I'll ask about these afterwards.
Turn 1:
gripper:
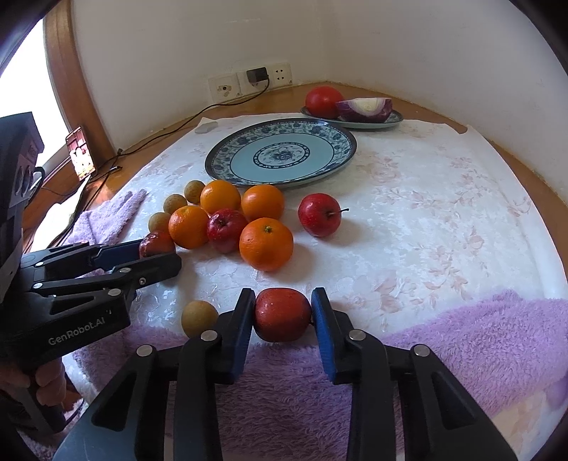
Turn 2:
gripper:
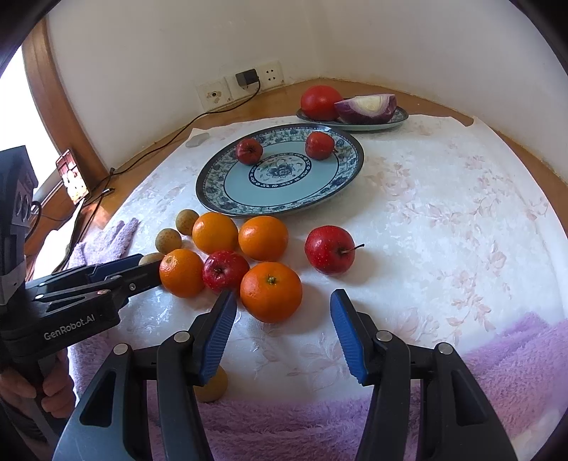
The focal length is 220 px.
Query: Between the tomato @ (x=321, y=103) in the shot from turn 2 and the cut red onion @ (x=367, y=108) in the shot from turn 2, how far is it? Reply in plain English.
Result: A straight line from the cut red onion @ (x=367, y=108) in the shot from turn 2 to the tomato @ (x=321, y=103) in the shot from turn 2 would be 0.081 m long.
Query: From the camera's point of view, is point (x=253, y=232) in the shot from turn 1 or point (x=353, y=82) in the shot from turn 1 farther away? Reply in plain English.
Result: Of point (x=353, y=82) in the shot from turn 1 and point (x=253, y=232) in the shot from turn 1, the camera is farther from point (x=353, y=82) in the shot from turn 1.
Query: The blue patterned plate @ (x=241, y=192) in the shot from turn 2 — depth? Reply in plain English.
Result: The photo places the blue patterned plate @ (x=241, y=192) in the shot from turn 2 at a depth of 0.210 m.
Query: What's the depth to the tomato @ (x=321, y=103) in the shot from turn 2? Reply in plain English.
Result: From the look of it, the tomato @ (x=321, y=103) in the shot from turn 2 is 0.265 m from the camera.
